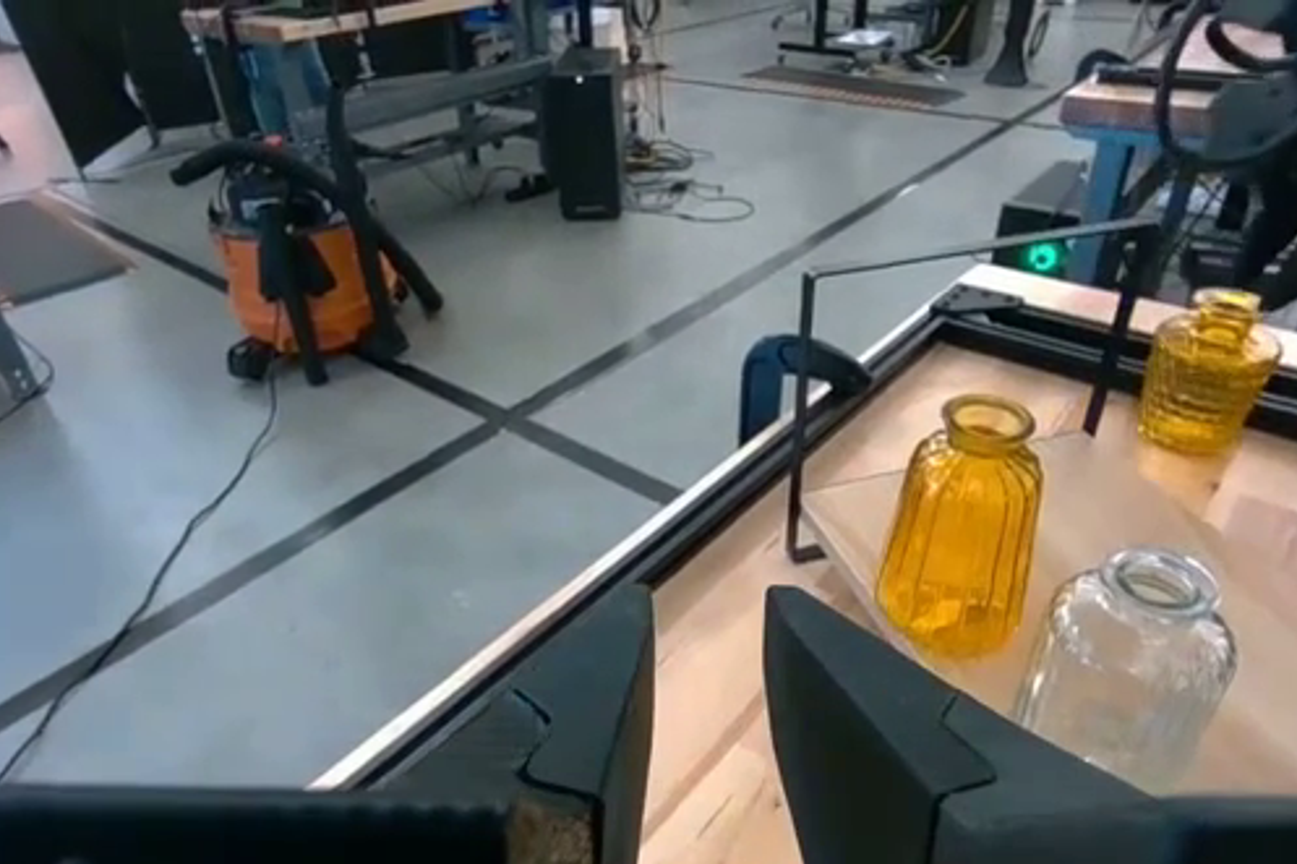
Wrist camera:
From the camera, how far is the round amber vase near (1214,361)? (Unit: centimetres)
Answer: 53 centimetres, roughly.
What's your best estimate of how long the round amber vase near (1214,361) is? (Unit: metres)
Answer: Estimated 0.11 metres.
